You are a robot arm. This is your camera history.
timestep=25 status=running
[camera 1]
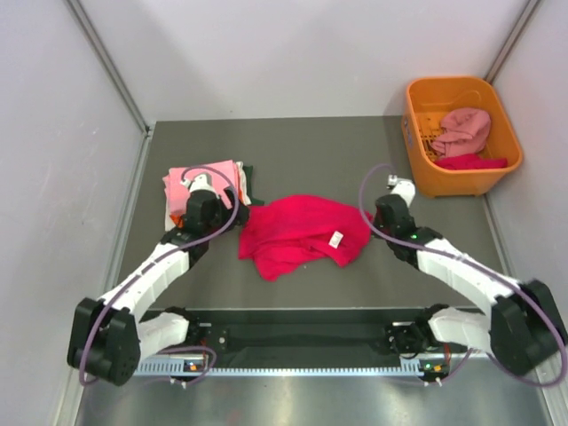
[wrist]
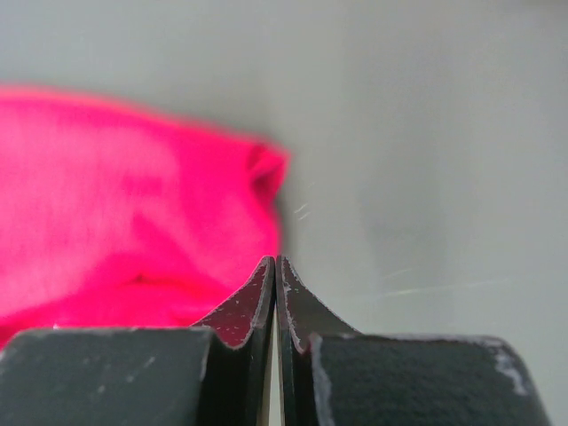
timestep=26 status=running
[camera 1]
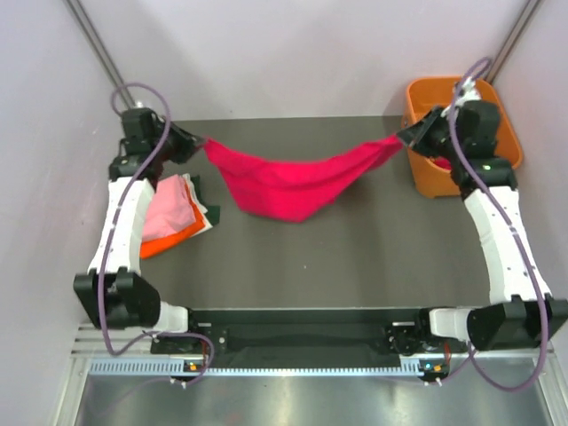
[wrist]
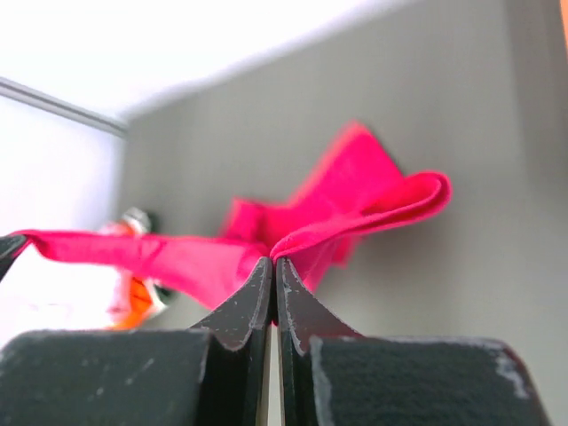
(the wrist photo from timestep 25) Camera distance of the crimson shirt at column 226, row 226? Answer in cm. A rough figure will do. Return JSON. {"estimate_cm": 21}
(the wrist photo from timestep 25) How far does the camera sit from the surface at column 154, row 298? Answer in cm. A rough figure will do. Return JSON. {"estimate_cm": 21}
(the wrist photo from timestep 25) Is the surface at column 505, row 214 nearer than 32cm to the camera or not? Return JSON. {"estimate": true}
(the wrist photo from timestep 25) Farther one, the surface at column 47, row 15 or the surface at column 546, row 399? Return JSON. {"estimate": "surface at column 47, row 15"}
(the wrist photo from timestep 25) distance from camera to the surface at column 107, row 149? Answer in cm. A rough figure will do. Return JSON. {"estimate_cm": 22}
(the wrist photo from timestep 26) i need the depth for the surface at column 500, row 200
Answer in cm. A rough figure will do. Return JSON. {"estimate_cm": 39}
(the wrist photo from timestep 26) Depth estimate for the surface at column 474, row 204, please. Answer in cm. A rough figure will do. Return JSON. {"estimate_cm": 40}
